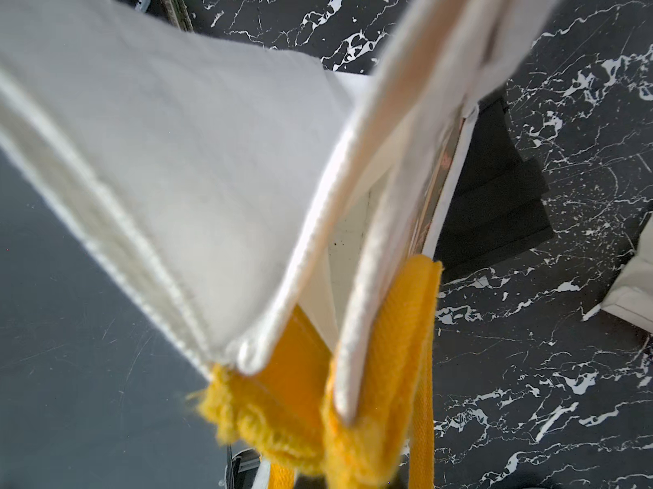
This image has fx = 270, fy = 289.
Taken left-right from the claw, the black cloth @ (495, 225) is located 0.17 m to the right.
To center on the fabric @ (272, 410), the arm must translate left.
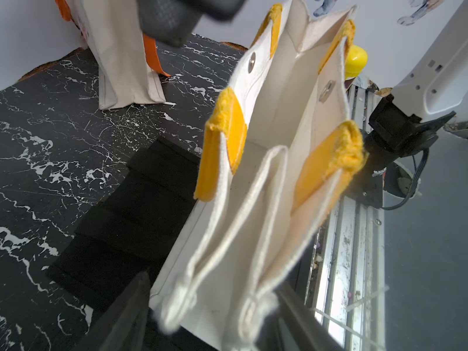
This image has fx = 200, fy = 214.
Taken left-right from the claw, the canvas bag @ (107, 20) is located 0.18 m to the left.
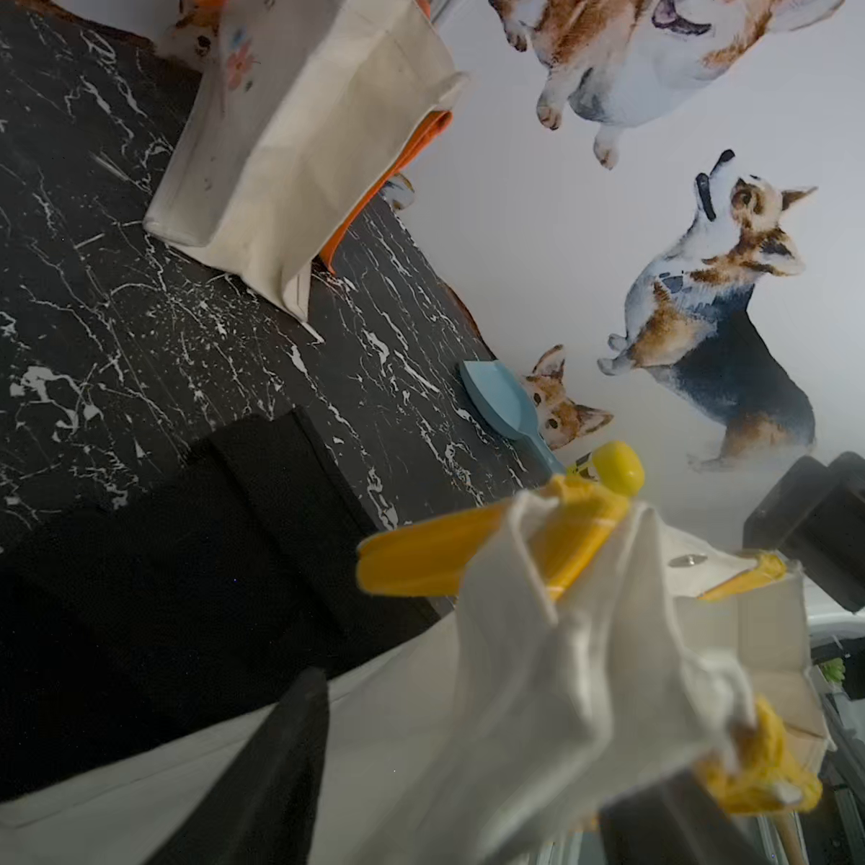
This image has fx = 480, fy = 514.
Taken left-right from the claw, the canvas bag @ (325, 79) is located 0.10 m to the left.
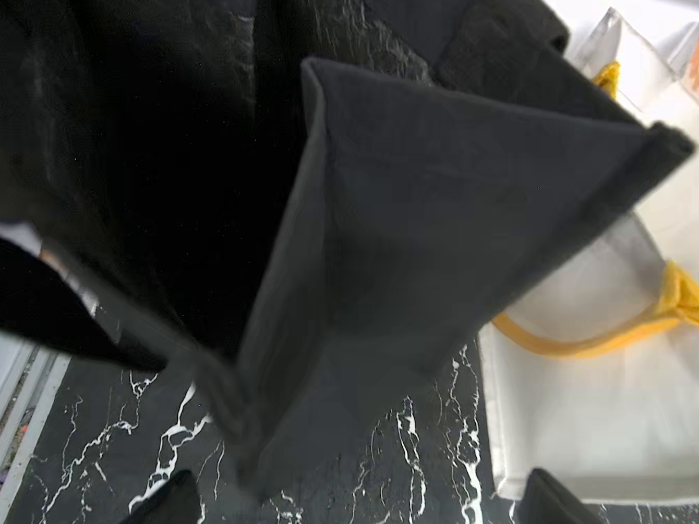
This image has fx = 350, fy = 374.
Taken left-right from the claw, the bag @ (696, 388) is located 0.17 m to the right.
